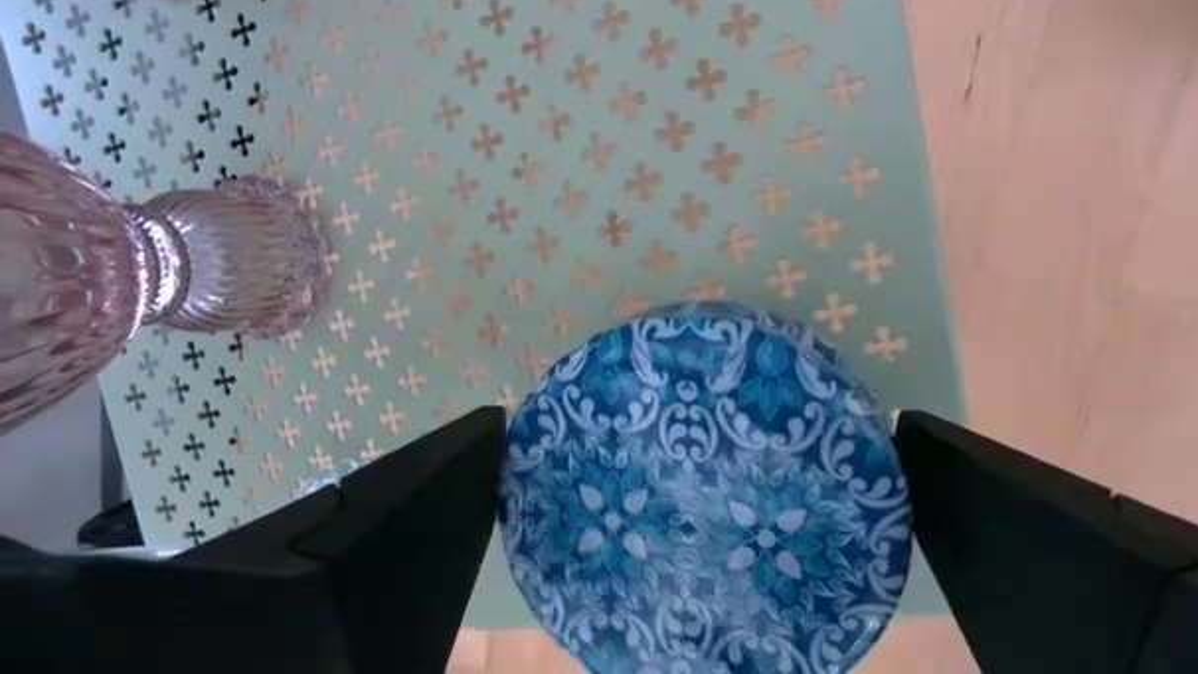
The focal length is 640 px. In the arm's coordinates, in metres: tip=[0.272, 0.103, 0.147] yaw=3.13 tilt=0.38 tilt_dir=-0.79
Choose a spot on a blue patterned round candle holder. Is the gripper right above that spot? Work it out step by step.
Blue patterned round candle holder: pixel (704, 487)
Where the gripper would land: (697, 436)
Error right in the picture ≈ 0.003 m
Error up in the picture ≈ -0.005 m
Picture right, in the arm's axes = (cos(yaw), sin(yaw)) = (cos(3.13), sin(3.13)) = (-1.000, 0.012)
Picture up, in the arm's axes = (-sin(yaw), cos(yaw)) = (-0.012, -1.000)
Move = error right · picture right + error up · picture up = 0.003 · (-1.000, 0.012) + (-0.005) · (-0.012, -1.000) = (-0.003, 0.005) m
Goal = tip + move = (0.272, 0.103) + (-0.003, 0.005) = (0.269, 0.108) m
Distance to move = √((-0.003)² + 0.005²) = 0.006 m
Lined up (within 0.02 m)? 0.006 < 0.02, so yes
